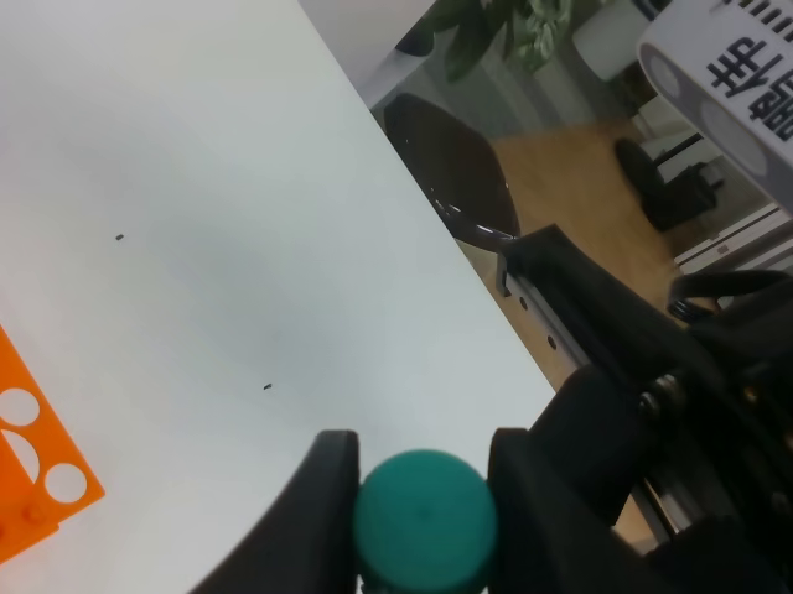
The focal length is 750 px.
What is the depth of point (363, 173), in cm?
49.6
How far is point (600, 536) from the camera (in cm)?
8.8
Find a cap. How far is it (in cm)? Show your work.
Position in the image: (425, 522)
Edge pixels: (353, 521), (496, 521)
Apparent size = 496 - 353 = 143 px
Physical size: about 2.0 cm
Depth = focal length * physical size / apparent size = 750 * 2.0 / 143 = 10.5 cm
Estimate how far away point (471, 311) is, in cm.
51.3
